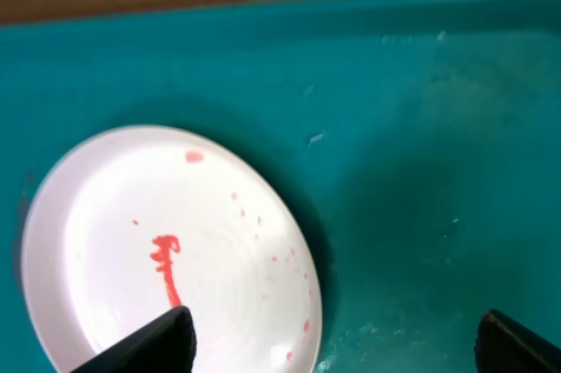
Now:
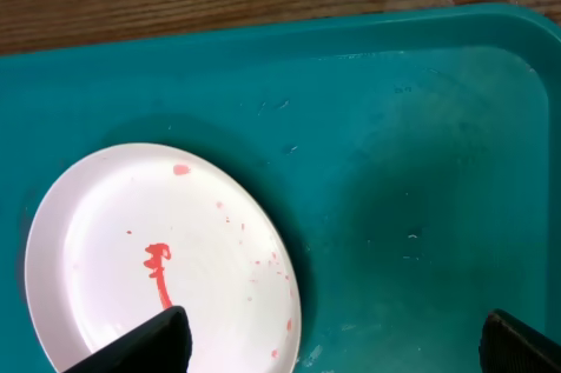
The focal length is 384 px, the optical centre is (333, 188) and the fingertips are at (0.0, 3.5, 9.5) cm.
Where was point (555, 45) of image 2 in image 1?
out of view
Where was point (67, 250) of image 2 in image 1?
[68, 238]
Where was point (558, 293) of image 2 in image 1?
out of view
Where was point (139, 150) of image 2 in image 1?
[148, 134]
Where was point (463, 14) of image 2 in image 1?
out of view
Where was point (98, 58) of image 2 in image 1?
[104, 31]
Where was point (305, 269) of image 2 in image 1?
[327, 266]
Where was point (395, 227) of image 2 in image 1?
[423, 226]
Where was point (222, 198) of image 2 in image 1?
[237, 189]
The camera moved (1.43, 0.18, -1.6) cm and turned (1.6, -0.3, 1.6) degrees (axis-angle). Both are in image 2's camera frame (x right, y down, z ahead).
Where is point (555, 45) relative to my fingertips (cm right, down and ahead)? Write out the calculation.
Match in image 1: out of view, so can't triangulate
Depth ≈ 16.9 cm
Right of the camera ≈ 9.9 cm
Down from the camera ≈ -6.4 cm
Offset = (right, down, depth) − fingertips = (9.9, -6.4, 16.9) − (0.0, 3.5, 9.5) = (9.9, -9.9, 7.4) cm
Between the fingers? no
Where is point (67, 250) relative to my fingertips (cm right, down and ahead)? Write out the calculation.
Match in image 1: (68, 238)
Lens distortion: small
Without the rotation = (68, 238) rotated by (-1.6, 0.3, -1.6) degrees = (71, 256)
Disparity in y = 256 − 250 = 6 px, too small to triangulate
Depth ≈ 25.4 cm
Right of the camera ≈ -17.8 cm
Down from the camera ≈ 4.1 cm
Offset = (right, down, depth) − fingertips = (-17.8, 4.1, 25.4) − (0.0, 3.5, 9.5) = (-17.8, 0.6, 15.9) cm
Between the fingers? no
